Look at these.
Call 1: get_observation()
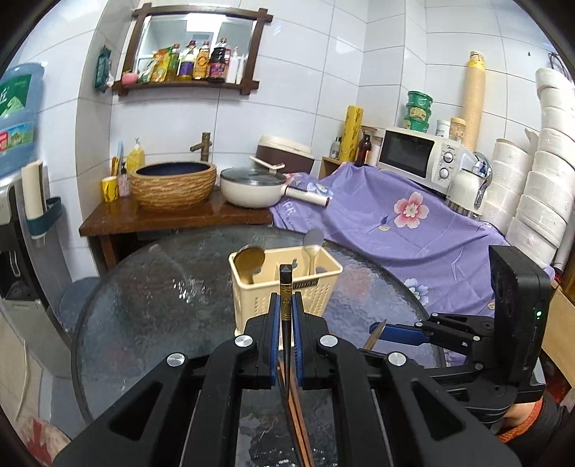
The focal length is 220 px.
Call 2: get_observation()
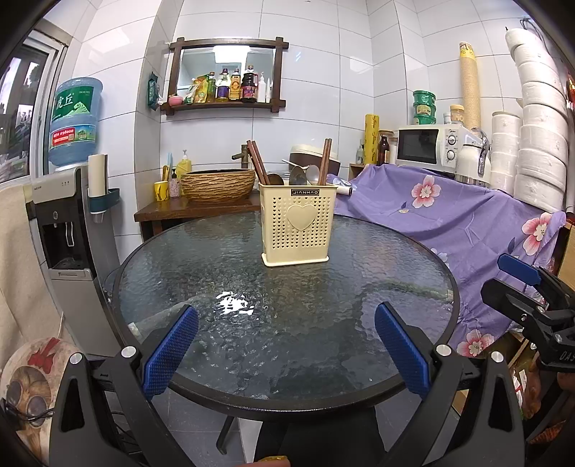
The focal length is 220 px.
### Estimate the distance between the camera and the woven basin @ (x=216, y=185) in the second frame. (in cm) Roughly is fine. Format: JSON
{"result_cm": 91}

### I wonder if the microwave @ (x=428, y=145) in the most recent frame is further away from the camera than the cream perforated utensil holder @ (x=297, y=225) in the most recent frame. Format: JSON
{"result": true}

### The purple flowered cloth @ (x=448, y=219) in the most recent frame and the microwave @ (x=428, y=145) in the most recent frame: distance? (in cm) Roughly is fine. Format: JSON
{"result_cm": 47}

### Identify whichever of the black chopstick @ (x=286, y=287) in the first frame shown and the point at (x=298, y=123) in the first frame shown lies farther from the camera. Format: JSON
{"result": "point at (x=298, y=123) in the first frame shown"}

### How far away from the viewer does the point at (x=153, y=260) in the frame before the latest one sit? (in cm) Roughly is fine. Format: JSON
{"result_cm": 49}

